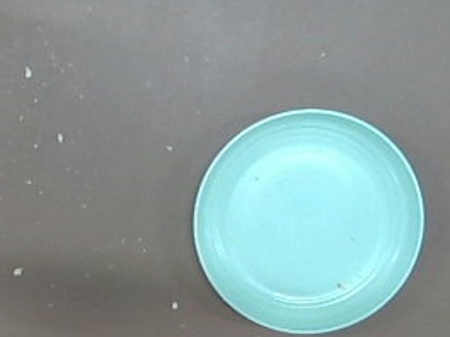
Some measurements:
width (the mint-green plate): 7.8 in
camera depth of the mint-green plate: 23.2 in
